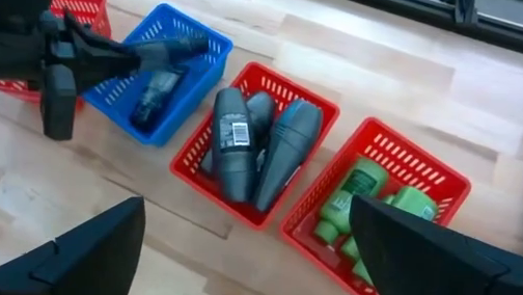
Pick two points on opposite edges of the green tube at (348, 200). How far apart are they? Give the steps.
Real size ≈ 9.7 cm
Edges: (321, 239), (376, 164)
Size in the image = sqrt((376 - 321)^2 + (239 - 164)^2) = 93 px
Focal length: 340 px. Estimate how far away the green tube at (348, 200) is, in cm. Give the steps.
Distance from the camera = focal length * real size / size in the image = 340 * 9.7 / 93 = 35.5 cm
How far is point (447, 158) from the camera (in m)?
0.374
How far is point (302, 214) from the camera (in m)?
0.355
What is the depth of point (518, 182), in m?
0.359
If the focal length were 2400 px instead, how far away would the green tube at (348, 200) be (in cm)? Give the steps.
Distance from the camera = focal length * real size / size in the image = 2400 * 9.7 / 93 = 250.3 cm
